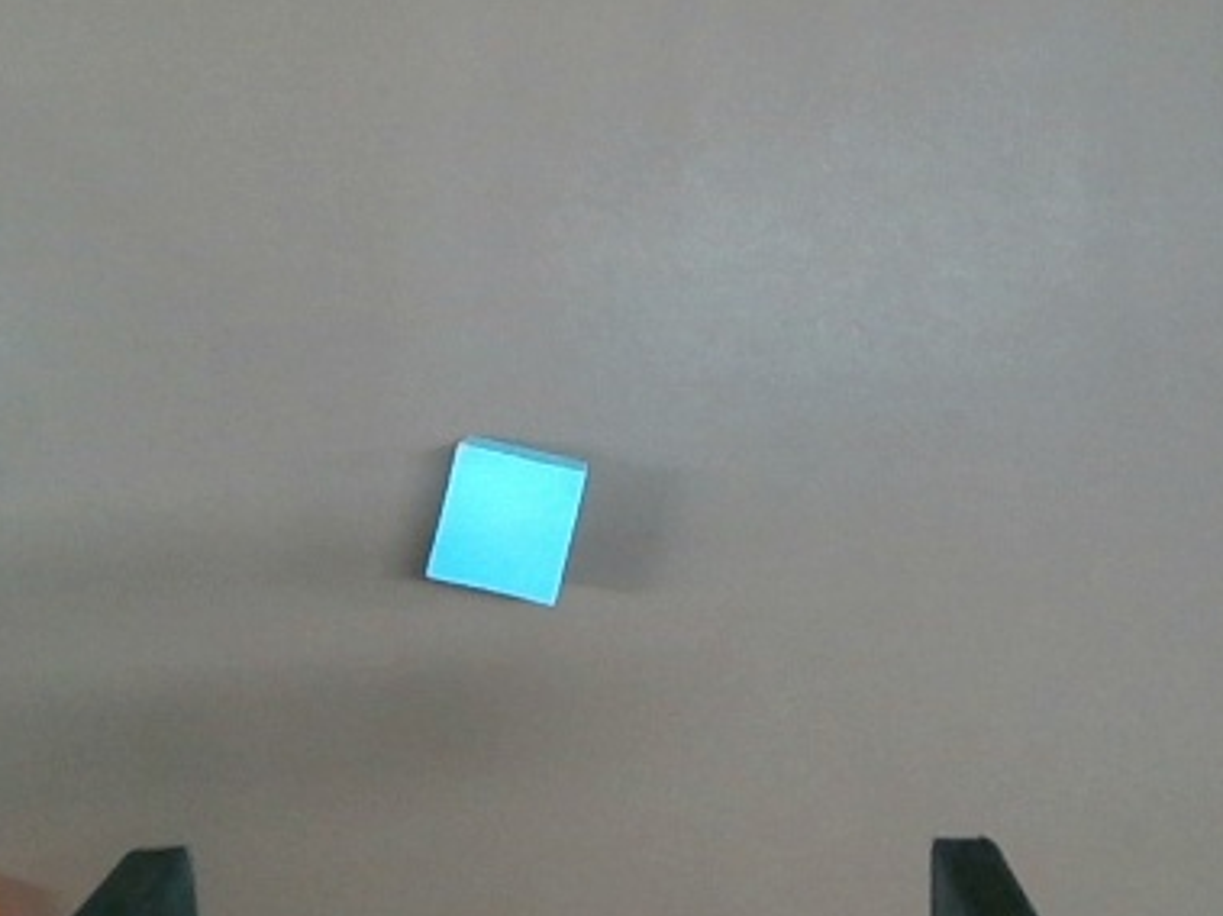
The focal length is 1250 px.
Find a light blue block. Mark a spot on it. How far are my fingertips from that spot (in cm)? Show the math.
Where the fingertips would meet: at (567, 859), depth ≈ 16.4 cm
Light blue block: at (508, 511), depth ≈ 54.7 cm
Forward = object depth - fingertip depth = 54.7 - 16.4 = 38.3 cm
Right of the fingertips ≈ -5.1 cm
Down from the fingertips ≈ -1.3 cm
Total distance = √(forward² + right² + down²) = √(38.3² + (-5.1)² + (-1.3)²) = 38.7 cm
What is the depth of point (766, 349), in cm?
60.6
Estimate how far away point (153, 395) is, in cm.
59.9
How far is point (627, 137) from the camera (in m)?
0.601
